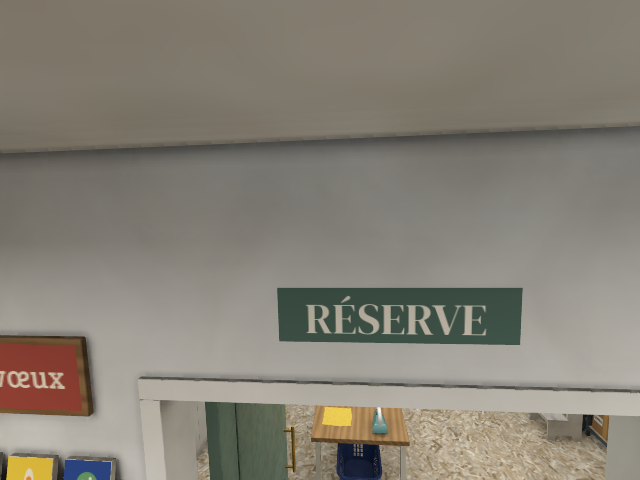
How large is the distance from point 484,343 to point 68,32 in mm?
772

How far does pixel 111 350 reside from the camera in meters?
0.759

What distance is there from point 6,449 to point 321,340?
84.8cm

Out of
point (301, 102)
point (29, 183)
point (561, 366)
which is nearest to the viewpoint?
point (301, 102)

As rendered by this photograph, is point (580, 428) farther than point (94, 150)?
Yes

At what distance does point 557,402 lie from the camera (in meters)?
0.665

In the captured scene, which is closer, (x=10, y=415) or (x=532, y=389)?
(x=532, y=389)

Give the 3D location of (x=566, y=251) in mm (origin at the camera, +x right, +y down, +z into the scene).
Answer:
(483, 23, 642)

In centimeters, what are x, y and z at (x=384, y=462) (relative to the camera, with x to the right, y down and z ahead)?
(63.2, 218.1, 321.6)

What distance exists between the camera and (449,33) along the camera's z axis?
0.253 m

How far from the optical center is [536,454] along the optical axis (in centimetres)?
326.9

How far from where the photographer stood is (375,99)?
411 mm

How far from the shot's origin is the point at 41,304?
762 mm

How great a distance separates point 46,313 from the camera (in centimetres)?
76.3

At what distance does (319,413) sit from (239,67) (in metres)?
2.805

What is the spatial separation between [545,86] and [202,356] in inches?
30.47

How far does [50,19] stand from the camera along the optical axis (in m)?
0.222

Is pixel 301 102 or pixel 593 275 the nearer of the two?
pixel 301 102

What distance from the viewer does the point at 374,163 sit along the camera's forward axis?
65.7 cm

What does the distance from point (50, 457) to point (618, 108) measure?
52.78 inches

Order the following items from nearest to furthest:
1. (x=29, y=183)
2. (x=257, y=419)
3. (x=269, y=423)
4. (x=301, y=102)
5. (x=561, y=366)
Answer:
1. (x=301, y=102)
2. (x=561, y=366)
3. (x=29, y=183)
4. (x=257, y=419)
5. (x=269, y=423)

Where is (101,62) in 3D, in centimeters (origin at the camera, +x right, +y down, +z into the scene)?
(-19.2, -15.6, 28.9)

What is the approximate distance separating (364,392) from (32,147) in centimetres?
85.4
